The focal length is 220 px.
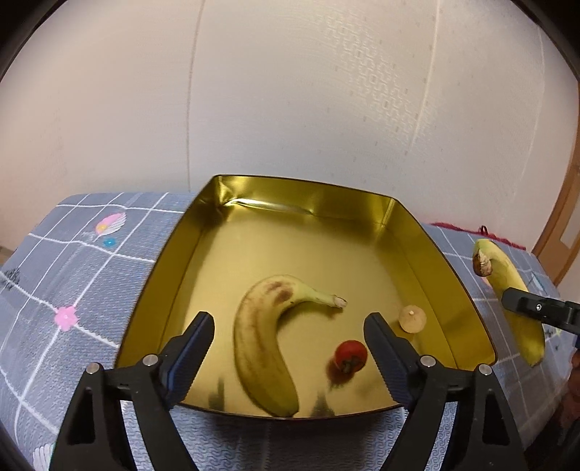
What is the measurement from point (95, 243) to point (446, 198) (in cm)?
63.9

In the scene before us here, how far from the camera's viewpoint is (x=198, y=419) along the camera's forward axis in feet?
0.366

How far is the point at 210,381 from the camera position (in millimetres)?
136

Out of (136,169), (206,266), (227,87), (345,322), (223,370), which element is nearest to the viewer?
(223,370)

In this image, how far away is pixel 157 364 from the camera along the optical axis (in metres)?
0.066

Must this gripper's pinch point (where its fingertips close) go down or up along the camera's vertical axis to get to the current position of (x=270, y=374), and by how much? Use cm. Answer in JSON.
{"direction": "down", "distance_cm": 4.2}

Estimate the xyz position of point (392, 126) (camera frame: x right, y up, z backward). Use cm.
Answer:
(18.2, 21.7, -31.1)

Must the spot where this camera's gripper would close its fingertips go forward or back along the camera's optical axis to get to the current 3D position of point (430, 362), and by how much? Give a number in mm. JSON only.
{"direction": "back", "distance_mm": 64}

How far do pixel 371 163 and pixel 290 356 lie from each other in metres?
0.344

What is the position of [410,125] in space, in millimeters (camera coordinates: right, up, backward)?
(218, 225, -304)

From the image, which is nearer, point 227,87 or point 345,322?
point 345,322

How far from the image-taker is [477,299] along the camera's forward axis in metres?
0.235

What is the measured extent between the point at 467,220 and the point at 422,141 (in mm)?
254

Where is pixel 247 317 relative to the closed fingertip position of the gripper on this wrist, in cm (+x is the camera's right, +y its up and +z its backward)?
(-2.9, -1.2, -2.3)

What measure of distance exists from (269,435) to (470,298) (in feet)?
0.691

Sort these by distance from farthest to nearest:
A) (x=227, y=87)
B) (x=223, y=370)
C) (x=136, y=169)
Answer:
(x=136, y=169)
(x=227, y=87)
(x=223, y=370)

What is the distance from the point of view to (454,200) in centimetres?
38.9

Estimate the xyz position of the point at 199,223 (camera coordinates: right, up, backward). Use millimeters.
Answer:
(-105, 34, -252)

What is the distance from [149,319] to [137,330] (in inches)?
0.76

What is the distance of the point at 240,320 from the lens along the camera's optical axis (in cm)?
15.2

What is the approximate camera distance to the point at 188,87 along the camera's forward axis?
269 millimetres

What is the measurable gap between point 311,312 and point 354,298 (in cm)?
5.1

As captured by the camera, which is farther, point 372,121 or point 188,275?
point 372,121

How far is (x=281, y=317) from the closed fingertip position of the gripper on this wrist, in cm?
6.4

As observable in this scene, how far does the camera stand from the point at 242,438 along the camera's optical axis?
0.352ft

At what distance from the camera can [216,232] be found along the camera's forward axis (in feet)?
0.880

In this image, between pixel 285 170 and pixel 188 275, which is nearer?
pixel 188 275
